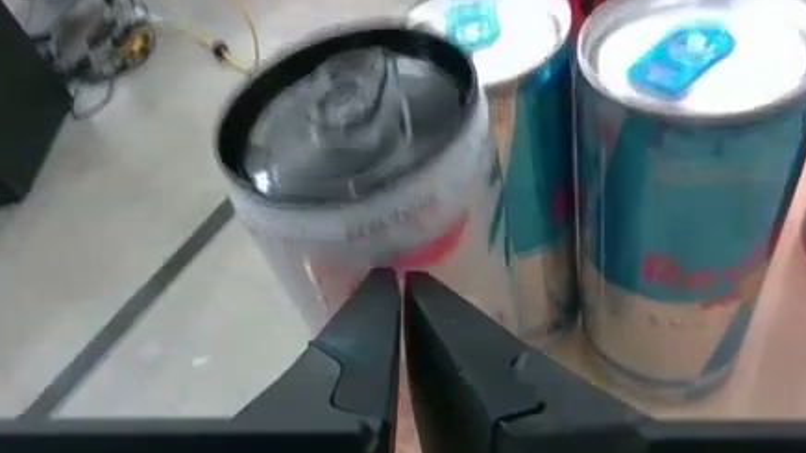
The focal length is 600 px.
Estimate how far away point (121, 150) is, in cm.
208.8
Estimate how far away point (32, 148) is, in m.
2.132
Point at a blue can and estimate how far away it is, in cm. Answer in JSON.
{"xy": [707, 47], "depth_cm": 13.3}
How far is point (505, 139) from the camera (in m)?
0.155
